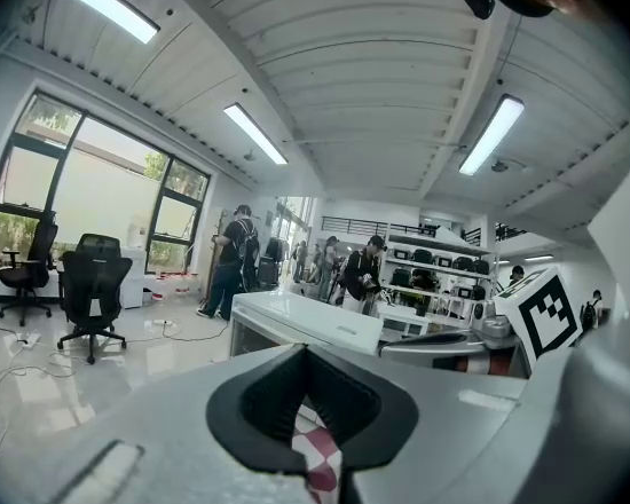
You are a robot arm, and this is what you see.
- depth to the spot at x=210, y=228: 303 cm.
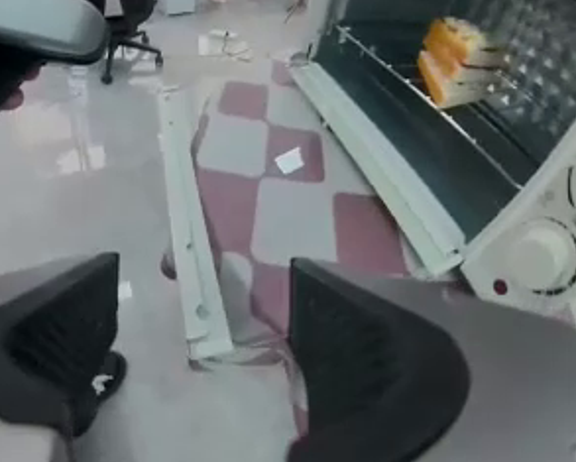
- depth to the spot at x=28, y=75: 10 cm.
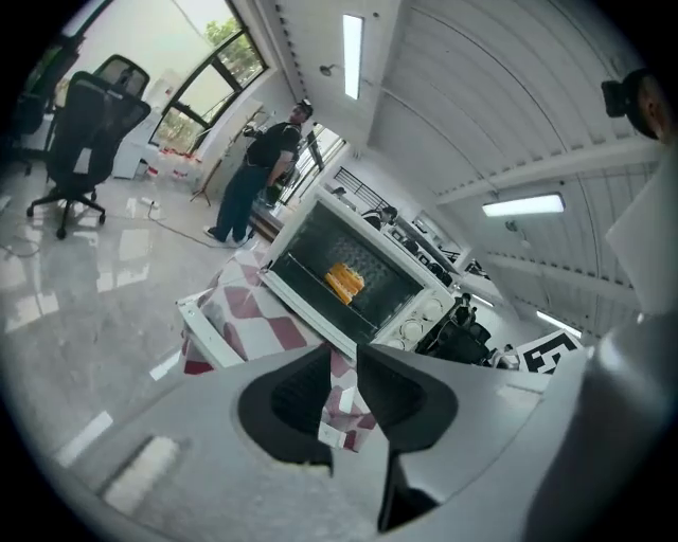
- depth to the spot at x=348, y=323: 40 cm.
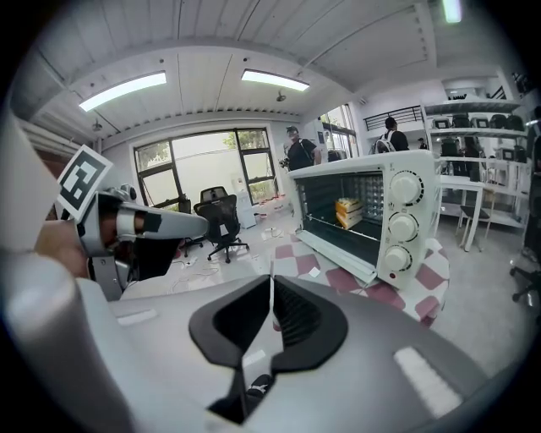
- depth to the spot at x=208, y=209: 141 cm.
